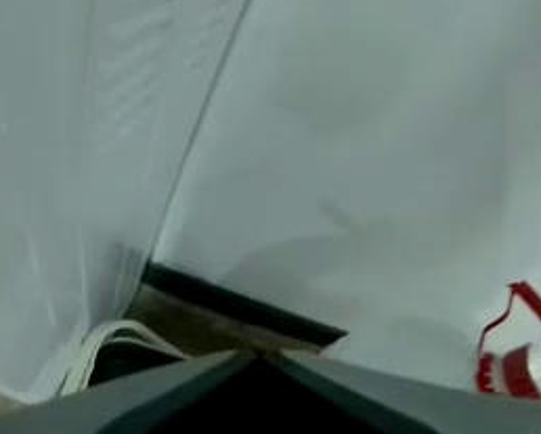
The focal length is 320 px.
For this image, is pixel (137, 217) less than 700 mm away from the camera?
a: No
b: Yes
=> b: Yes
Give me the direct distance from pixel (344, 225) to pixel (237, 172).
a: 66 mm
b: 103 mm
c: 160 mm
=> c: 160 mm
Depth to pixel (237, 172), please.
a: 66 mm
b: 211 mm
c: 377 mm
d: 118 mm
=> c: 377 mm
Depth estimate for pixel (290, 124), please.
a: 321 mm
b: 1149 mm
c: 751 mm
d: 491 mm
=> a: 321 mm
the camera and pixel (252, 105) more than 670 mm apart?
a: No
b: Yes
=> a: No
